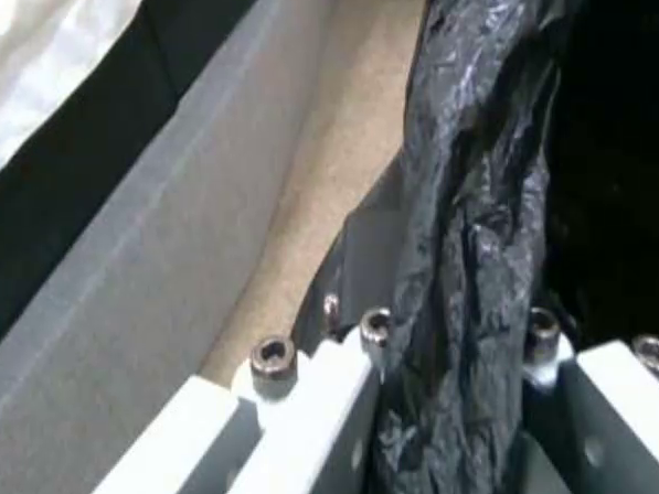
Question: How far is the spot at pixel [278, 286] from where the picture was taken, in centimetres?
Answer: The depth is 66.6 centimetres.

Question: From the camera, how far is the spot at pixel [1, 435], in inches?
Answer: About 16.0 inches from the camera.

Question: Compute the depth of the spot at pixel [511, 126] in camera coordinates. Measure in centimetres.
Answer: Roughly 9.8 centimetres.

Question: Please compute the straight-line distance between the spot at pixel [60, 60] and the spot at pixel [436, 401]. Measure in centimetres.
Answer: I get 37.7 centimetres.

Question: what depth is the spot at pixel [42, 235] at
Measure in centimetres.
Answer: Around 44.4 centimetres.

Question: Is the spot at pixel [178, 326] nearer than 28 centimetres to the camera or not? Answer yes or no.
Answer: No.

